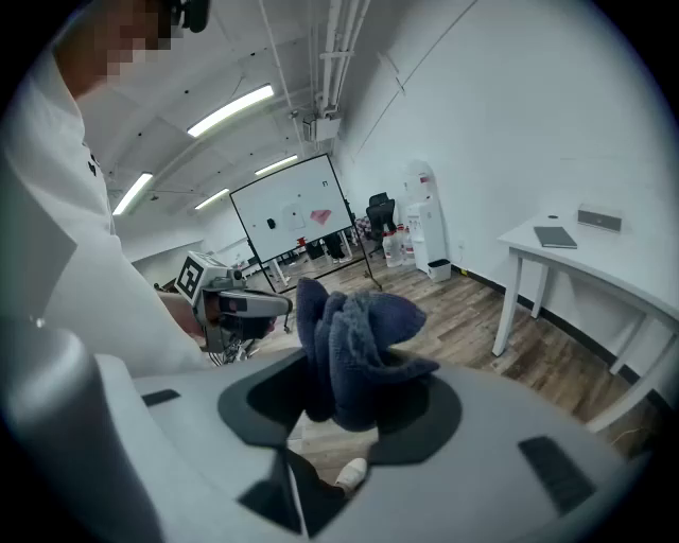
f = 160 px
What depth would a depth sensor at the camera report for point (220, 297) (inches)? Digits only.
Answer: 8.0
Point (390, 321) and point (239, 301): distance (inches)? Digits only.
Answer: 8.5
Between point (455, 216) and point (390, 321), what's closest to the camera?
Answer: point (390, 321)
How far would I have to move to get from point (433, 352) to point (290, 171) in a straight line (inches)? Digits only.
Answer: 82.6
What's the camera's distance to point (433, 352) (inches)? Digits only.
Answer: 36.7
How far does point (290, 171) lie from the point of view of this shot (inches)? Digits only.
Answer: 60.6
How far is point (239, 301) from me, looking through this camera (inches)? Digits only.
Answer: 8.3
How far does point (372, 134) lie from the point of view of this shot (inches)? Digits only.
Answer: 80.5
